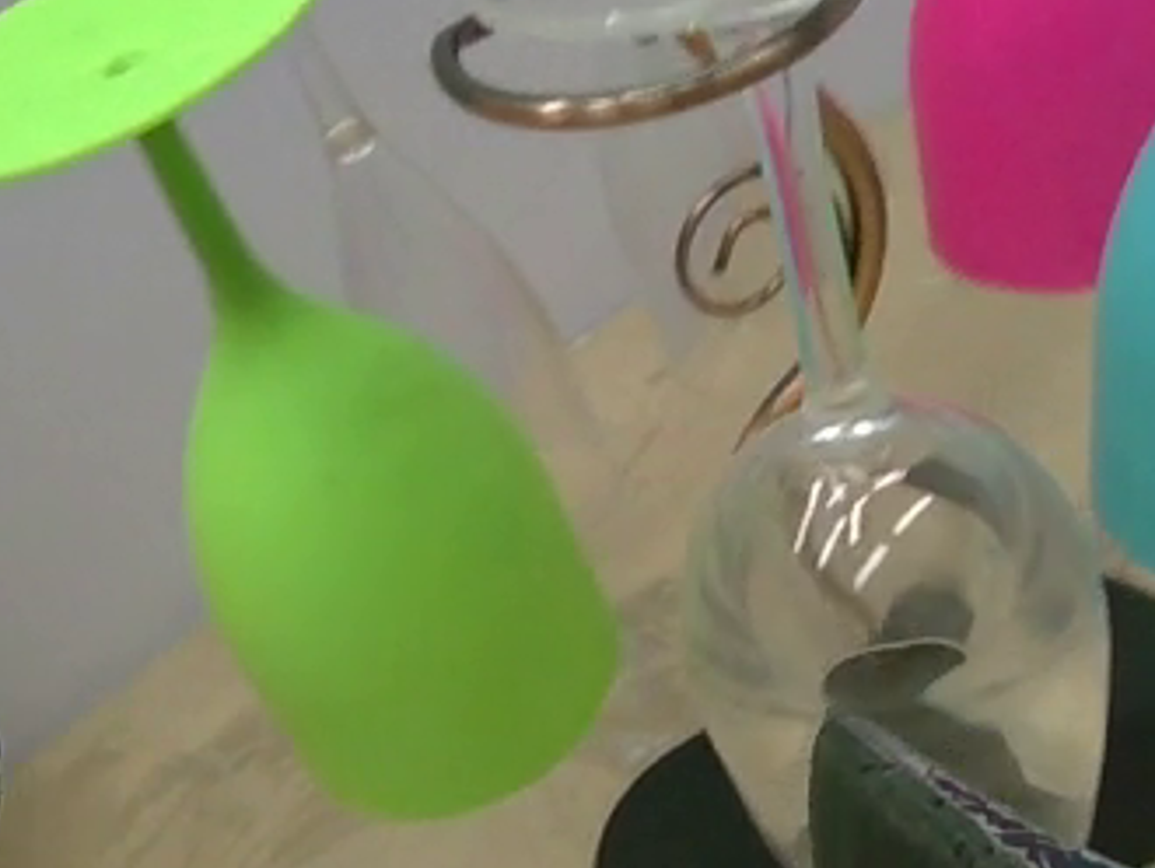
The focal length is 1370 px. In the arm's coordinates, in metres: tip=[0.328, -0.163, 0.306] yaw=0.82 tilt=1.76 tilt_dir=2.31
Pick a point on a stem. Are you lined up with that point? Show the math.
Stem: pixel (239, 285)
Where the gripper would land if it went straight down: below the image
Offset right in the image ~ -0.035 m
Offset up in the image ~ 0.129 m
Image right, in the arm's axes = (cos(yaw), sin(yaw)) = (cos(0.82), sin(0.82)) = (0.682, 0.731)
Image up, in the arm's axes = (-sin(yaw), cos(yaw)) = (-0.731, 0.682)
Move = offset right * image right + offset up * image up = -0.035 * (0.682, 0.731) + 0.129 * (-0.731, 0.682) = (-0.118, 0.062) m
Goal = tip + move = (0.328, -0.163) + (-0.118, 0.062) = (0.210, -0.101) m
Length of the move = sqrt((-0.118)**2 + 0.062**2) = 0.133 m
Lined up (within 0.02 m)? 0.133 >= 0.02, so no
